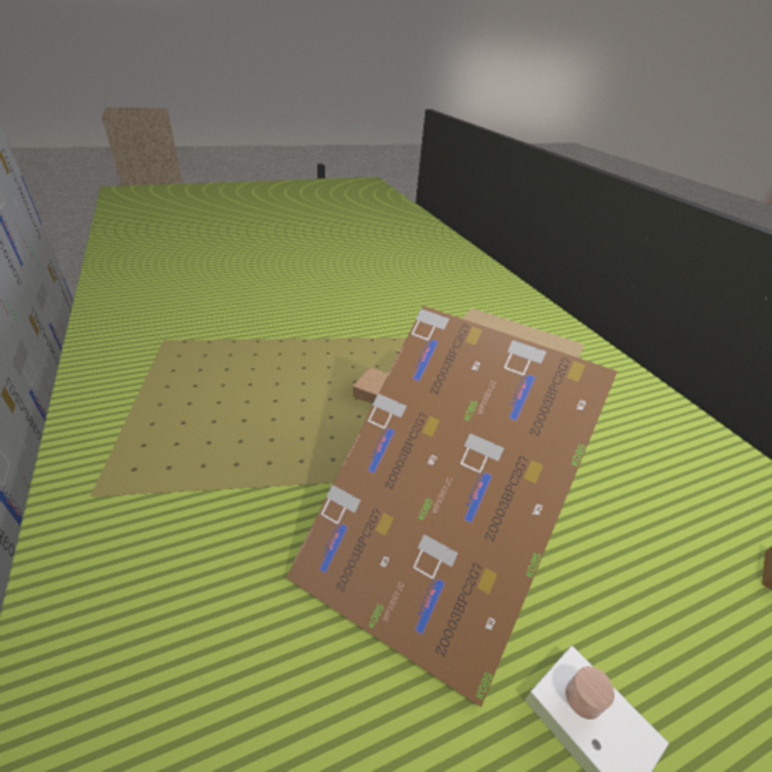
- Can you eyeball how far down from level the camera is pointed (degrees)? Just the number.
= 39
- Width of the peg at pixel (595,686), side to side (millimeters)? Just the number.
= 23
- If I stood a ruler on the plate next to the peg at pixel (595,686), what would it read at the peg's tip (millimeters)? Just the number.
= 20
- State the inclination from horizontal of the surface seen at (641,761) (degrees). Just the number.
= 0
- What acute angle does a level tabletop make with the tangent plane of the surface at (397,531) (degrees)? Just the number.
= 38
